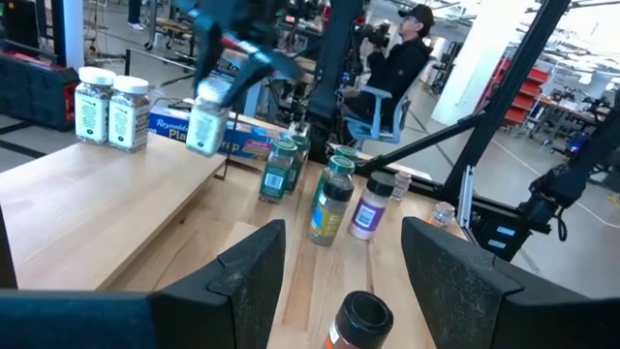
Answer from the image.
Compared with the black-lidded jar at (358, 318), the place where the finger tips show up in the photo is higher.
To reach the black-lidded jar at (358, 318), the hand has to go right.
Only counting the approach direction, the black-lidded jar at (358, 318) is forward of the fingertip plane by 0.103 m.
